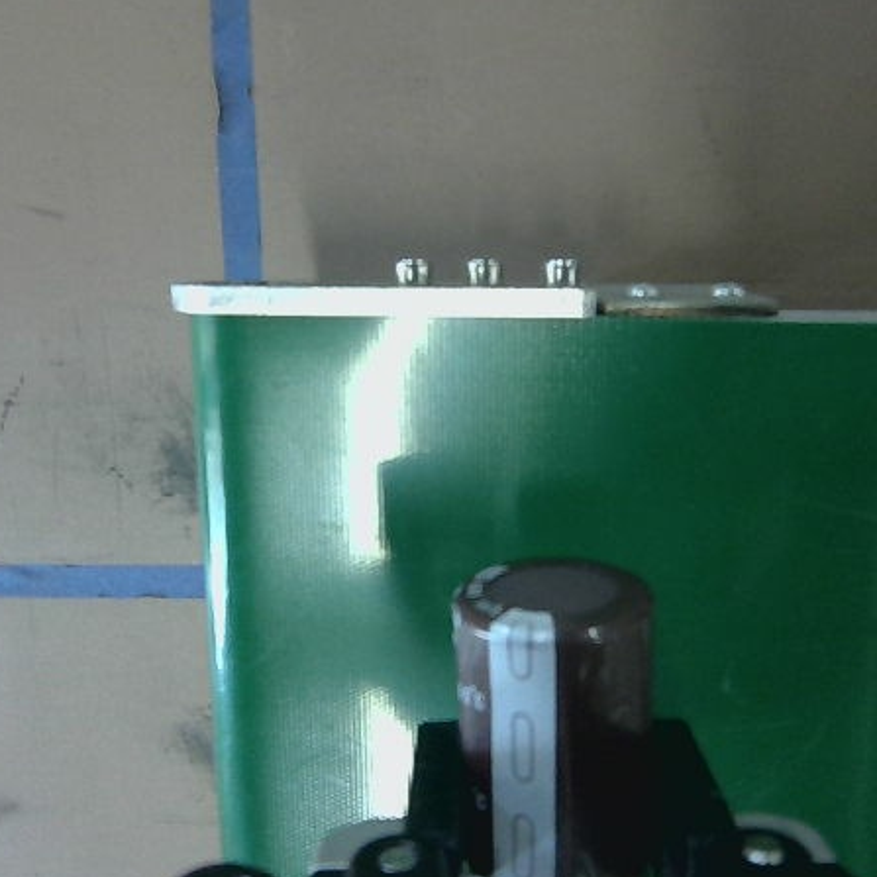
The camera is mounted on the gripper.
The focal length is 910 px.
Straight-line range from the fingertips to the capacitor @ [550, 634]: 1.9 inches.
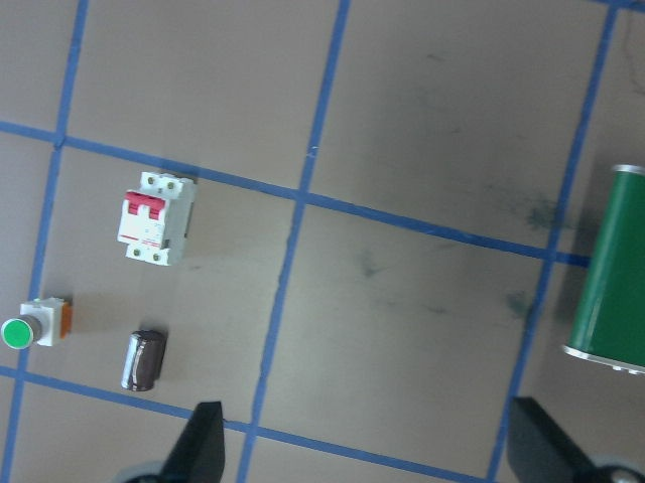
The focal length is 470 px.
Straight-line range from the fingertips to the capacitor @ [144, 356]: 13.6 inches.
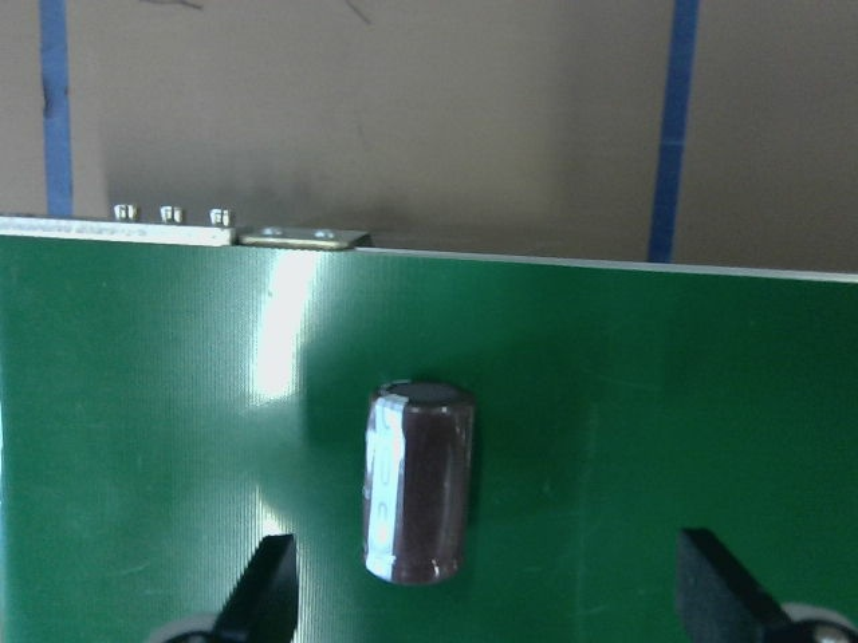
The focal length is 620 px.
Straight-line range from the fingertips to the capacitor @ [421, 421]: 1.5 inches.
